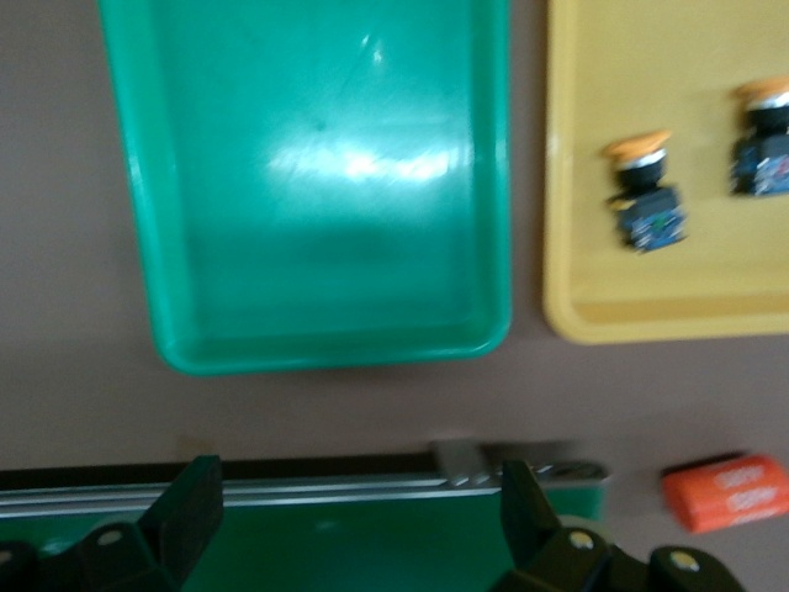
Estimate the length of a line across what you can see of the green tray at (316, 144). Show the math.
Actual size ≈ 25.0 cm
Edge pixels: (130, 186), (506, 185)
Size in pixels = sqrt((506 - 130)^2 + (186 - 185)^2) = 376 px
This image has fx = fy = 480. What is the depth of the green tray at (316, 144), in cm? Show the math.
Distance = focal length * actual size / size in pixels = 480 * 25.0 / 376 = 31.9 cm
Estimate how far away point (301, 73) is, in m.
0.32
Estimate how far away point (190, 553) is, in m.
0.13
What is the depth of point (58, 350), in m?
0.35
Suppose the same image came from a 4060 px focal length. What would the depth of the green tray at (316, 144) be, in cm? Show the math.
Distance = focal length * actual size / size in pixels = 4060 * 25.0 / 376 = 269.9 cm
